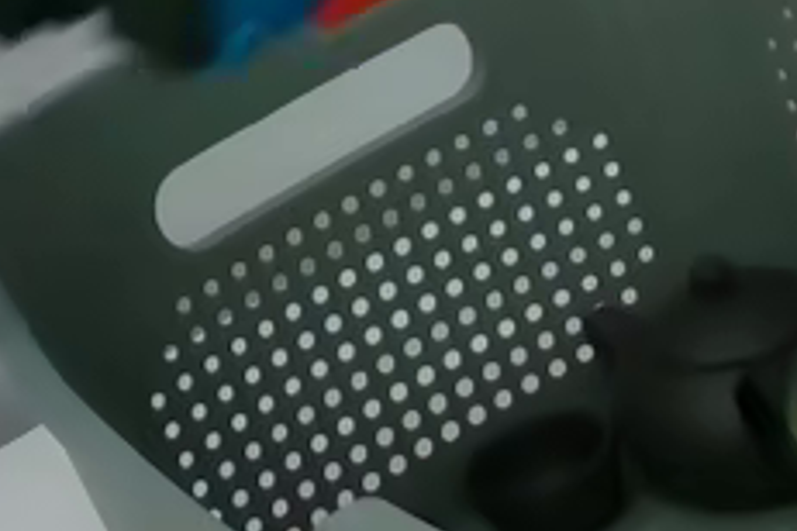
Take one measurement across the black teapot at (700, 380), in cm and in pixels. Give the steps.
True span ≈ 7.0 cm
Edges: (674, 497), (727, 262)
Span in the image = sqrt((727 - 674)^2 + (497 - 262)^2) = 241 px
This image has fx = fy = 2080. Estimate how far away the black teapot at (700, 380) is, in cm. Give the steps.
Distance = focal length * true span / span in the image = 2080 * 7.0 / 241 = 60.4 cm
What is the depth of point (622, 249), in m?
0.645
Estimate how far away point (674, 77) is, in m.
0.626
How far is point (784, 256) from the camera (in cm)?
62.8
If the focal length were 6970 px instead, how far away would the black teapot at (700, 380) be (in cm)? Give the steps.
Distance = focal length * true span / span in the image = 6970 * 7.0 / 241 = 202.4 cm
